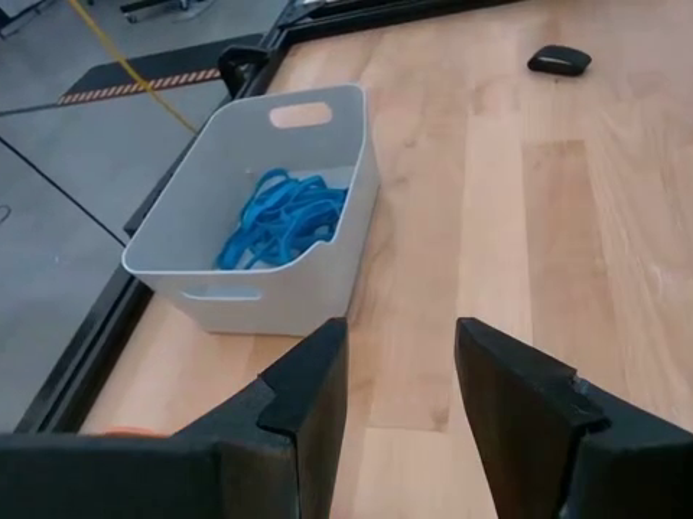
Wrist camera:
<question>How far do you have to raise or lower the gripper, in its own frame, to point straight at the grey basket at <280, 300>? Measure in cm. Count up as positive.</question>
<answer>-6.4</answer>
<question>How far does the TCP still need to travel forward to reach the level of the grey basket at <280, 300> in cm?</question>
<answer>16.6</answer>
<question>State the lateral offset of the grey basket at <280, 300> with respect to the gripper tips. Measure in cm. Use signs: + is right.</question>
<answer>-6.1</answer>
